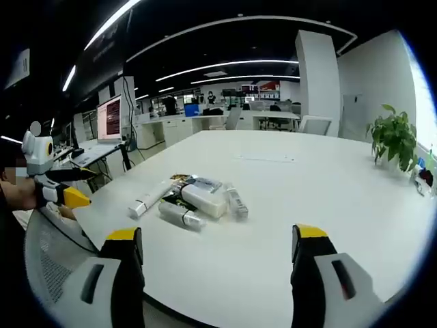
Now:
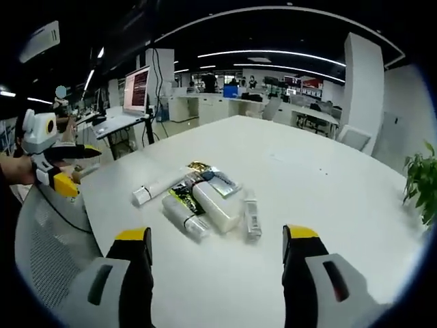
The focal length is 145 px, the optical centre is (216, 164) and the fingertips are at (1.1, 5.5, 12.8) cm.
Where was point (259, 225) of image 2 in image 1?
[244, 204]
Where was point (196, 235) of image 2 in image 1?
[195, 226]
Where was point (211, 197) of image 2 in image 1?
[199, 194]
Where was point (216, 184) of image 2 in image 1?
[200, 185]
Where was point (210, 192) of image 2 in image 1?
[197, 190]
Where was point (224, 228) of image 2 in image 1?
[216, 214]
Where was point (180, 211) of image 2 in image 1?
[176, 211]
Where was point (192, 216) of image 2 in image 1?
[187, 211]
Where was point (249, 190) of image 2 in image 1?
[228, 184]
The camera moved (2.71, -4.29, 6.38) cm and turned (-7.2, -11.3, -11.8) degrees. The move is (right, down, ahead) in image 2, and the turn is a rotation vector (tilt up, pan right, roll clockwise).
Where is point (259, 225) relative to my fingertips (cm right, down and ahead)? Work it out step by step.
Match in image 1: (244, 204)
Lens distortion: too large to triangulate
Depth ~ 23.7 cm
Right of the camera ~ 7.8 cm
Down from the camera ~ 11.0 cm
Offset = (right, down, depth) - fingertips = (7.8, 11.0, 23.7) - (1.1, 5.5, 12.8) = (6.7, 5.5, 10.9) cm
If I closed now, would that point be between the fingertips? no
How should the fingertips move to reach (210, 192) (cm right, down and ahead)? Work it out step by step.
Match in image 1: (197, 190)
Lens distortion: small
With the camera's turn undone = (197, 190) rotated by (7.2, 11.3, 11.8) degrees = (223, 170)
Parallax in y = 170 - 192 = -22 px
Pixels from centre = 170 - 164 = 6 px
Depth = (focal length * move down - pixels from centre * move ahead) / parallax = (145 * (-4.29) - 6 * 6.38) / (-22) = (-622.05 - 38.28) / (-22) = -660.33 / (-22) = 30.0 cm
Right of the camera = (x - centre x) * depth / focal length = (210 - 216) * 30.0 / 145 = -1.2 cm
Down from the camera = (y - centre y) * depth / focal length = (192 - 164) * 30.0 / 145 = 5.8 cm
Offset = (right, down, depth) - fingertips = (-1.2, 5.8, 30.0) - (1.1, 5.5, 12.8) = (-2.3, 0.3, 17.2) cm
If I closed now, would that point be between the fingertips? no
